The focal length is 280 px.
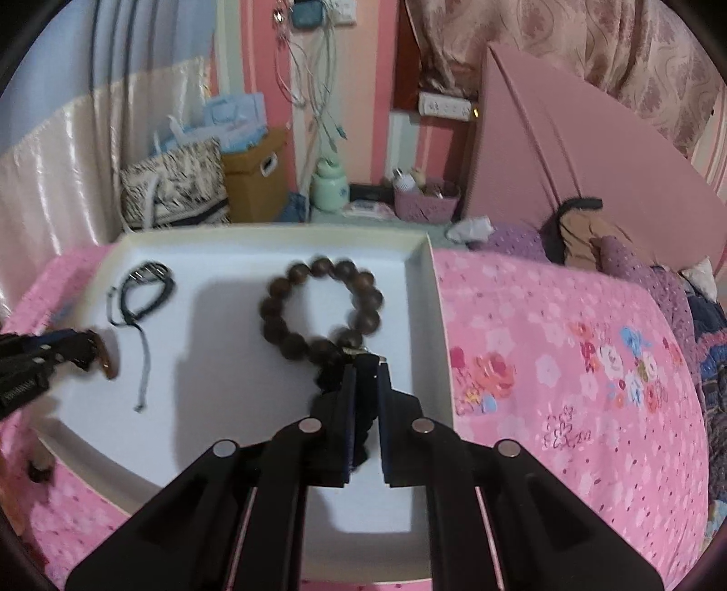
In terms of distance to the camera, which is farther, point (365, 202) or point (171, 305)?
point (365, 202)

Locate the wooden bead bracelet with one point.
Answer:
[320, 309]

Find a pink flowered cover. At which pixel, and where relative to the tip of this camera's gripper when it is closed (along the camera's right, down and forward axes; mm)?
(568,363), offset (161, 16, 47)

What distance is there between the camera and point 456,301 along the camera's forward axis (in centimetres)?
22.1

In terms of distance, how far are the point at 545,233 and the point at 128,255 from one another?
38.17 inches

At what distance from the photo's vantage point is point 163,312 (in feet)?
0.662

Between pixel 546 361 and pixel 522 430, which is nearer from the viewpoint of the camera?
pixel 522 430

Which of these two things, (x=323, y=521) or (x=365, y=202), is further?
(x=365, y=202)

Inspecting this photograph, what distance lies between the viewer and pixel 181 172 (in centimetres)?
41.7

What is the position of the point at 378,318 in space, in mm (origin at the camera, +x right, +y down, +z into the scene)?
(10, 14, 191)

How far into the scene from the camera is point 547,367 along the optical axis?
0.579 feet

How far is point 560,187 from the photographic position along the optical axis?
63.3 centimetres

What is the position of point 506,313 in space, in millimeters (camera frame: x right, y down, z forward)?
(117, 13, 210)

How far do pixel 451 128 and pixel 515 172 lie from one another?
0.761 feet

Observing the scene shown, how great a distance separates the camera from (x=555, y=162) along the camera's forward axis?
0.589m

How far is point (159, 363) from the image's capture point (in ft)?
0.561

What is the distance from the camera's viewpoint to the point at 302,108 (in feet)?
2.200

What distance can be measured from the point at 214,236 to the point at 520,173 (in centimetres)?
74.8

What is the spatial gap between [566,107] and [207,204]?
94.9 centimetres
